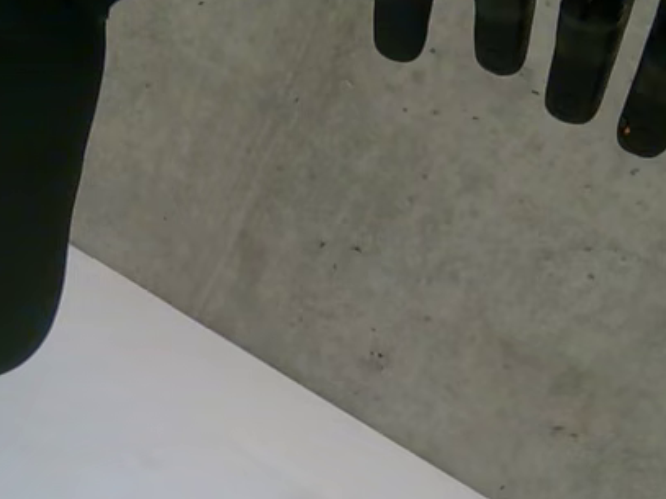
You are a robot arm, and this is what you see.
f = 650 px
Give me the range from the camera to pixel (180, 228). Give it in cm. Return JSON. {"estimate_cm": 75.5}
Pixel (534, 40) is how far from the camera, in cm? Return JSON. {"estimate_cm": 61.6}
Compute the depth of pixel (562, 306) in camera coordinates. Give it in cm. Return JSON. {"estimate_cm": 63.7}
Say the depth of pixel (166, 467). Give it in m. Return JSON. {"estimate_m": 0.486}
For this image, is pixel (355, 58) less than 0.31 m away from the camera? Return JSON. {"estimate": false}
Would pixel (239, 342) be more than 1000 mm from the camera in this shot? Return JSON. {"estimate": false}
